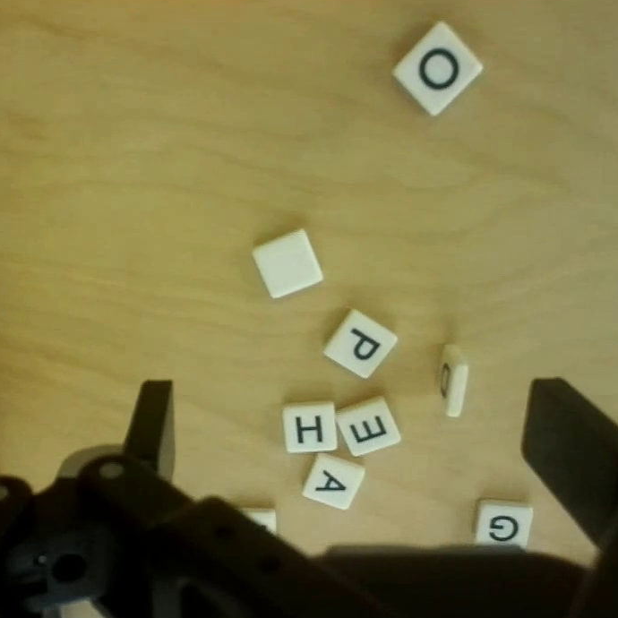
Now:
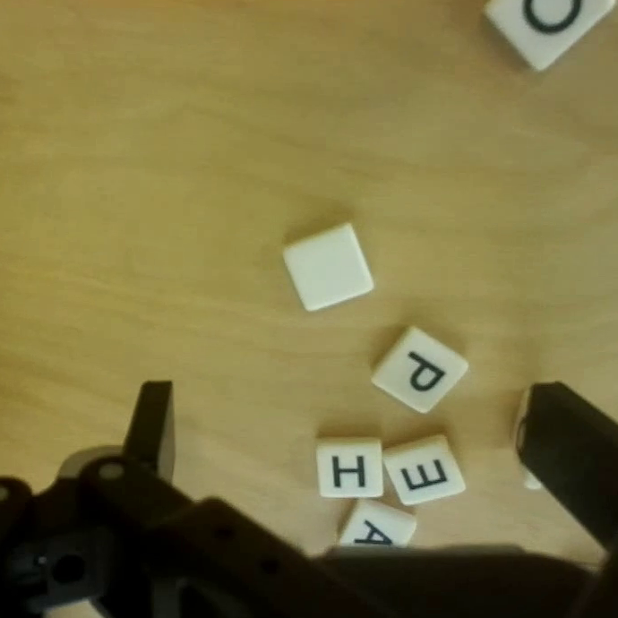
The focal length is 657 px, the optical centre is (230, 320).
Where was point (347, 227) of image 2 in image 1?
[301, 232]
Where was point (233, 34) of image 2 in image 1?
[211, 88]
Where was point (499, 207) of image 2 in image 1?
[413, 215]
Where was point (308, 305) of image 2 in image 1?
[273, 294]
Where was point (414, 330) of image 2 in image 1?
[354, 312]
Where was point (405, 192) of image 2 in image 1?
[343, 204]
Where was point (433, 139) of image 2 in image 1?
[362, 164]
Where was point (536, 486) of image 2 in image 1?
[455, 436]
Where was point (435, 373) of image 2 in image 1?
[373, 345]
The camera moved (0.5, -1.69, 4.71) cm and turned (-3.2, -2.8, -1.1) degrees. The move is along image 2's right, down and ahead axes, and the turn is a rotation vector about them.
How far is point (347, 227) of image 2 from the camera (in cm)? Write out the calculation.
In image 1: (301, 232)
Lens distortion: small
With the camera's turn undone = (301, 232) rotated by (3.2, 2.8, 1.1) degrees = (337, 195)
Shift in y = 195 - 227 = -32 px
Pixels from centre = 195 - 320 = -125 px
Depth = (focal length * move down - pixels from centre * move ahead) / shift = (657 * (-1.69) - (-125) * 4.71) / (-32) = (-1110.33 - (-588.75)) / (-32) = -521.58 / (-32) = 16.3 cm
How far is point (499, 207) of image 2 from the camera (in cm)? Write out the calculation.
In image 1: (413, 215)
Lens distortion: small
With the camera's turn undone = (413, 215) rotated by (3.2, 2.8, 1.1) degrees = (453, 179)
Shift in x = 453 - 499 = -46 px
Pixels from centre = 453 - 230 = 223 px
Depth = (focal length * move right - pixels from centre * move ahead) / shift = (657 * 0.5 - 223 * 4.71) / (-46) = (328.5 - 1050.33) / (-46) = -721.83 / (-46) = 15.7 cm
